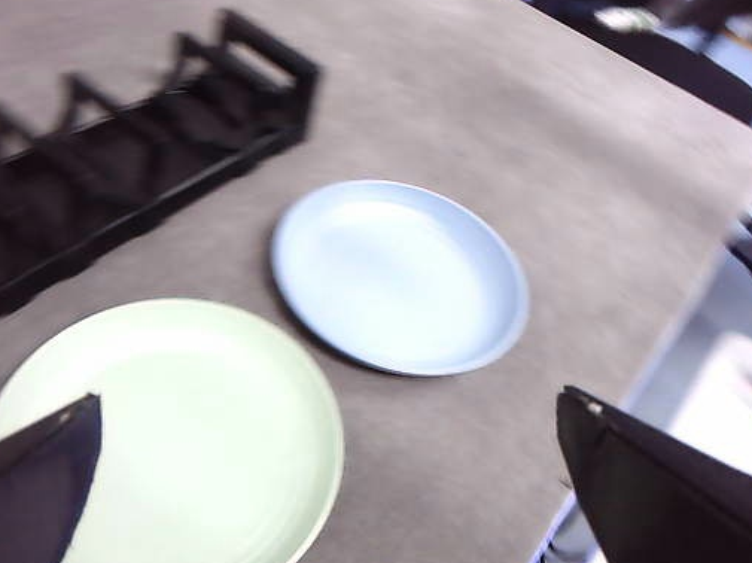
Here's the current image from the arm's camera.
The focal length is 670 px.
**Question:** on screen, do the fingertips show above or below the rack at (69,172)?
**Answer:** Below.

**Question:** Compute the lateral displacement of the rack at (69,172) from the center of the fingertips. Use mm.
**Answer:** 173 mm left.

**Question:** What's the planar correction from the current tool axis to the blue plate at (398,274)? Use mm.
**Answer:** 54 mm right; 120 mm down.

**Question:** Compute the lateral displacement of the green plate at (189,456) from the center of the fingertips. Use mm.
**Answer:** 86 mm left.

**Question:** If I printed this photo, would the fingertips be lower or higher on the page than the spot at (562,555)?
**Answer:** Higher.

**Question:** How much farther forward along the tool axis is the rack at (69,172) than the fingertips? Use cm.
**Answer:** 32.9 cm.

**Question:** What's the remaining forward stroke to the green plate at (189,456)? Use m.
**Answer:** 0.230 m.

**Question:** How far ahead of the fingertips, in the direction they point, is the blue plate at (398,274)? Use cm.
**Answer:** 40.1 cm.

